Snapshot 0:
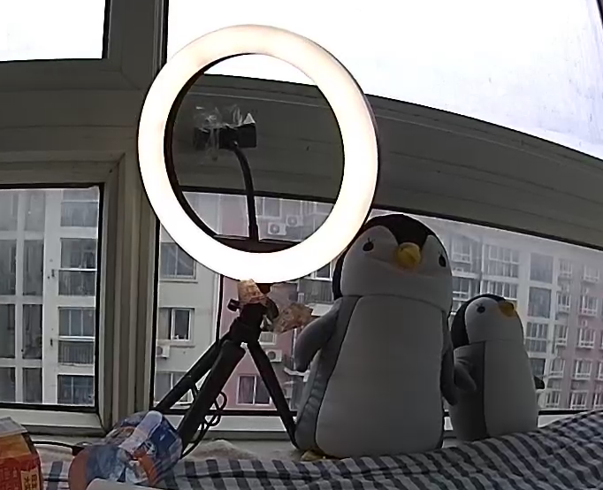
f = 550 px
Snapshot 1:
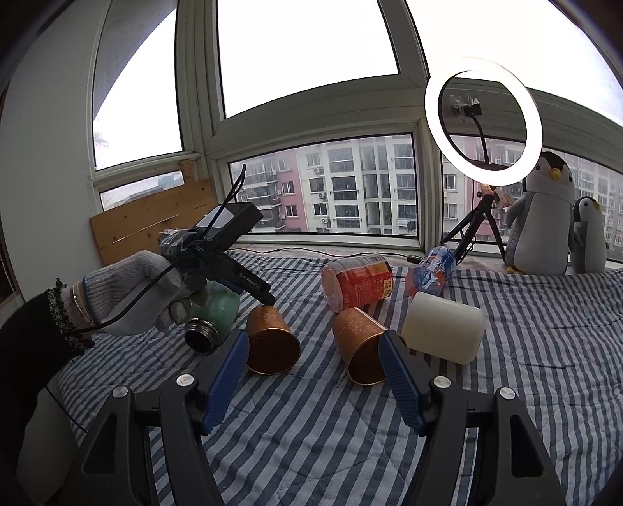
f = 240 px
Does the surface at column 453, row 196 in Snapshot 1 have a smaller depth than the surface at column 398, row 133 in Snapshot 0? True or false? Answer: True.
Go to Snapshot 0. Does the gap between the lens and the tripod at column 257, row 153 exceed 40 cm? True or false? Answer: True.
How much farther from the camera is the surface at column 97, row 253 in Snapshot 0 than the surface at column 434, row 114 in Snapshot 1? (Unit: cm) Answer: 26.7 cm.
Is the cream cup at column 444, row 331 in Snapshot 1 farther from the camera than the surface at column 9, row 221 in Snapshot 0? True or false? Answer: False.
